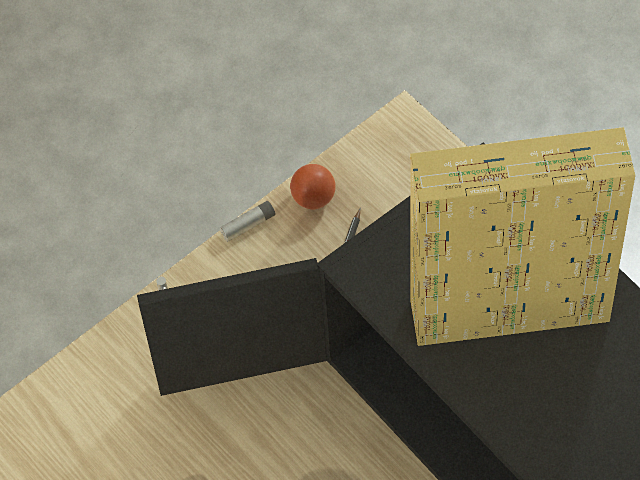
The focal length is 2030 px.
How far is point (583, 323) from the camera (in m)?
2.185
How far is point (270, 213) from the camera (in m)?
2.525
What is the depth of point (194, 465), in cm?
237.2
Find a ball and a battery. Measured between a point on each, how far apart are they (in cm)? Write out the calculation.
Ball: pixel (312, 186), depth ≈ 249.9 cm
Battery: pixel (247, 221), depth ≈ 251.6 cm
Gap in the image plane ≈ 9.1 cm
Depth gap = 251.6 - 249.9 = 1.7 cm
Straight-line distance = sqrt(gap in the image plane^2 + depth gap^2) = sqrt(9.1^2 + 1.7^2) = 9.3 cm
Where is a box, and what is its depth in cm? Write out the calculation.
Position in the image: (517, 234)
Edge pixels: (410, 250), (626, 223)
Size in the image = sqrt((626 - 410)^2 + (250 - 223)^2) = 218 px
Actual size ≈ 21.9 cm
Depth = focal length * actual size / size in the image = 2030 * 21.9 / 218 = 203.9 cm
